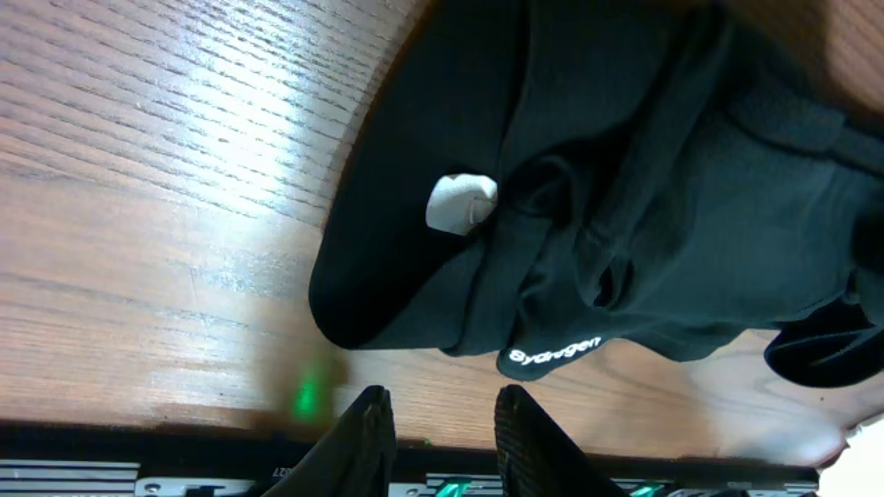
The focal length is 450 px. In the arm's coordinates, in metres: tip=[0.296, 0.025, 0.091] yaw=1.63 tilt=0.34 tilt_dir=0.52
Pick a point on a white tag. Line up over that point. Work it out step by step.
White tag: at (462, 205)
Where the gripper would land: (403, 165)
Gap right in the image ≈ 0.021 m
Gap up in the image ≈ -0.016 m
Image right, in the arm's axes = (cos(yaw), sin(yaw)) = (cos(1.63), sin(1.63)) = (-0.059, 0.998)
Image up, in the arm's axes = (-sin(yaw), cos(yaw)) = (-0.998, -0.059)
Move = gap right · image right + gap up · image up = 0.021 · (-0.059, 0.998) + (-0.016) · (-0.998, -0.059) = (0.015, 0.022) m
Goal = tip + move = (0.296, 0.025) + (0.015, 0.022) = (0.311, 0.047) m
Length of the move = √(0.015² + 0.022²) = 0.027 m
Lined up to begin with (within 0.02 m)? 0.027 ≥ 0.02, so no
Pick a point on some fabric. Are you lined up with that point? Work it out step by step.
Fabric: at (683, 229)
Where the gripper would land: (403, 165)
Gap right in the image ≈ 0.103 m
Gap up in the image ≈ -0.021 m
Image right, in the arm's axes = (cos(yaw), sin(yaw)) = (cos(1.63), sin(1.63)) = (-0.059, 0.998)
Image up, in the arm's axes = (-sin(yaw), cos(yaw)) = (-0.998, -0.059)
Move = gap right · image right + gap up · image up = 0.103 · (-0.059, 0.998) + (-0.021) · (-0.998, -0.059) = (0.015, 0.104) m
Goal = tip + move = (0.296, 0.025) + (0.015, 0.104) = (0.311, 0.129) m
Length of the move = √(0.015² + 0.104²) = 0.105 m
Lined up (within 0.02 m)? 0.105 ≥ 0.02, so no
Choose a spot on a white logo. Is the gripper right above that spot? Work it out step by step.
White logo: at (520, 358)
Where the gripper would land: (403, 165)
Gap right in the image ≈ 0.048 m
Gap up in the image ≈ -0.093 m
Image right, in the arm's axes = (cos(yaw), sin(yaw)) = (cos(1.63), sin(1.63)) = (-0.059, 0.998)
Image up, in the arm's axes = (-sin(yaw), cos(yaw)) = (-0.998, -0.059)
Move = gap right · image right + gap up · image up = 0.048 · (-0.059, 0.998) + (-0.093) · (-0.998, -0.059) = (0.090, 0.053) m
Goal = tip + move = (0.296, 0.025) + (0.090, 0.053) = (0.386, 0.078) m
Length of the move = √(0.090² + 0.053²) = 0.104 m
Lined up (within 0.02 m)? 0.104 ≥ 0.02, so no
